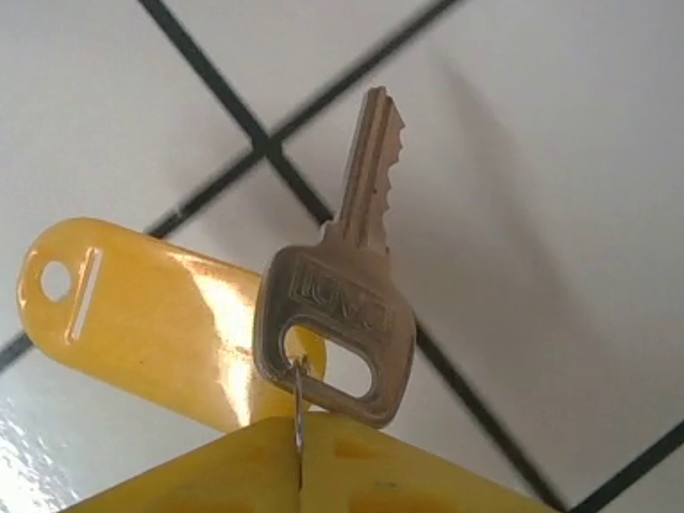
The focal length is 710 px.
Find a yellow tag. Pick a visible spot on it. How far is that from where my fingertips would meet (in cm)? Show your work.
Where the fingertips would meet: pixel (300, 457), depth ≈ 9.3 cm
Yellow tag: pixel (149, 315), depth ≈ 9.9 cm
Forward = object depth - fingertip depth = 9.9 - 9.3 = 0.6 cm
Right of the fingertips ≈ -2.1 cm
Down from the fingertips ≈ -1.8 cm
Total distance = sqrt(forward^2 + right^2 + down^2) = sqrt(0.6^2 + (-2.1)^2 + (-1.8)^2) = 2.8 cm
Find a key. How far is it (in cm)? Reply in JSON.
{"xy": [331, 286], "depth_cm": 9.4}
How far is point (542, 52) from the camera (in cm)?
14.5
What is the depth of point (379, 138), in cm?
10.8
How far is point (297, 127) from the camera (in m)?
0.145
